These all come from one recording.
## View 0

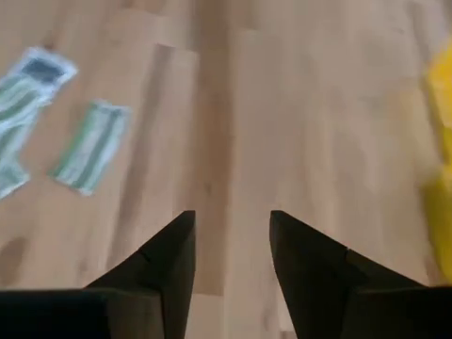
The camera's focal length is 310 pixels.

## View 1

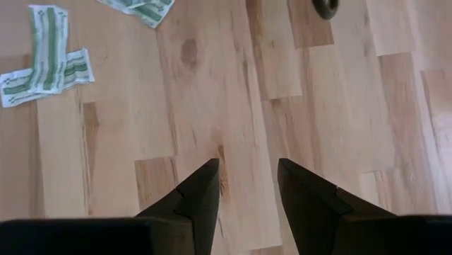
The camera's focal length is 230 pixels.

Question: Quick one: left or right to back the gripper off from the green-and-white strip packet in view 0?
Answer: right

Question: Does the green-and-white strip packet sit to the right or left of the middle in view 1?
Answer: left

